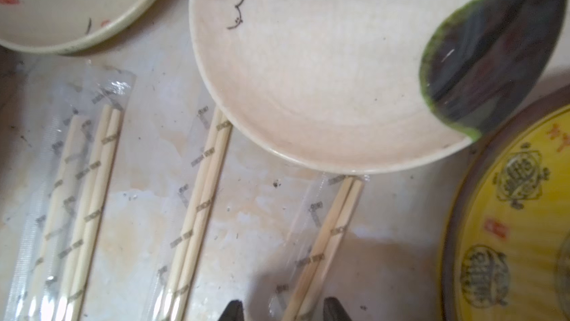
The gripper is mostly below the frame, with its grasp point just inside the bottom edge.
Q1. Is the calligraphy plate located at <522, 261> located on the left relative to the gripper in this image? Answer yes or no.
A1. No.

Q2. how far in front of the tool tip is the calligraphy plate located at <522, 261>, along the approach
A2. Looking down the gripper's axis, the fingertips are behind the calligraphy plate located at <522, 261> by 0.7 centimetres.

Q3. Robot, how far up or down in your own frame do you need to shift to line up with the calligraphy plate located at <522, 261>?
A3. Relative to where the jaws point in the wrist view, the calligraphy plate located at <522, 261> is 2.3 centimetres up.

